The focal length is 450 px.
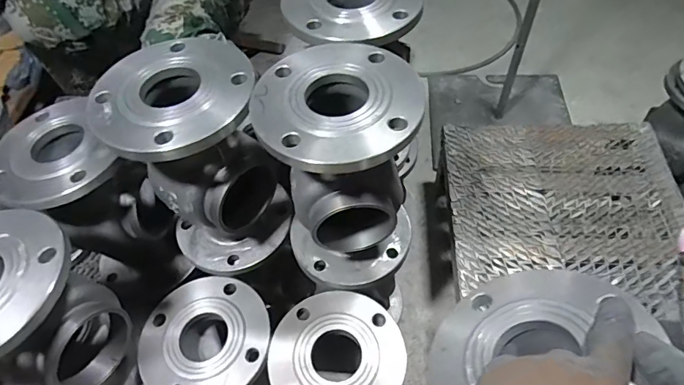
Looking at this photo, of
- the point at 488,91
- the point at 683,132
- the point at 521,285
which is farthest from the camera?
the point at 488,91

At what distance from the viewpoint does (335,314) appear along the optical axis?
60.9 centimetres

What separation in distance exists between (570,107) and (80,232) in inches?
46.36

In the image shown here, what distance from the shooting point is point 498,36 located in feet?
4.441

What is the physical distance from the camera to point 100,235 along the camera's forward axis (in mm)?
602

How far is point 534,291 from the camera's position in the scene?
0.388 meters

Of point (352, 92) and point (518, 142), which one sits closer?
point (352, 92)

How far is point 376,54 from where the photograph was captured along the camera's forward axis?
49.3 cm

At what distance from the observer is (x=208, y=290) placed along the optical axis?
0.637 m

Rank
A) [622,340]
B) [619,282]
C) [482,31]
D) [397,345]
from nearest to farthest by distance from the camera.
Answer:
[622,340]
[397,345]
[619,282]
[482,31]

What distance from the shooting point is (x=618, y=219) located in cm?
77.3

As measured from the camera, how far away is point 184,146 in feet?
1.513

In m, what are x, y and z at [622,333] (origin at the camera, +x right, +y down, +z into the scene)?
(0.192, 0.096, 0.308)

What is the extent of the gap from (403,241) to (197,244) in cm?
30.4

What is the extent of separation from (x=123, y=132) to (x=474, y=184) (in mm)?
598

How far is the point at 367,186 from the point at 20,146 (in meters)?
0.424

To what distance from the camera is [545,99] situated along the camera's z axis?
1197 mm

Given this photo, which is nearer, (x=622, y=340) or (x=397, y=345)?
(x=622, y=340)

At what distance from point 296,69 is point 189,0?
499 mm

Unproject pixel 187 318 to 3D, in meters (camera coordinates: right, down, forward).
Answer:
(-0.209, 0.170, 0.610)

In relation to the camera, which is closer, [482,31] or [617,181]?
[617,181]

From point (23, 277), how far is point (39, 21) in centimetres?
70.2

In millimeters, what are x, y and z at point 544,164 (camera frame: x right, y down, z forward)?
(379, -53, 844)
